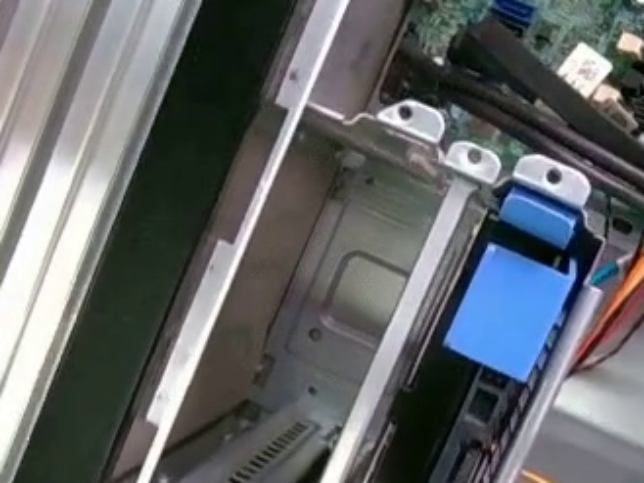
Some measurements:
camera to the disk located at (507, 311) distance pls
Reply in plain English. -> Looks like 17.1 centimeters.
depth of pixel (36, 274)
Reply in plain English. -> About 37.8 centimeters.
Along the viewing direction, how far away is pixel (627, 292)? Reply in plain English. -> Around 24.7 centimeters.
What is the Euclidean distance between pixel (627, 292) and the disk located at (507, 311)? Reply in plain English. -> I get 9.7 centimeters.
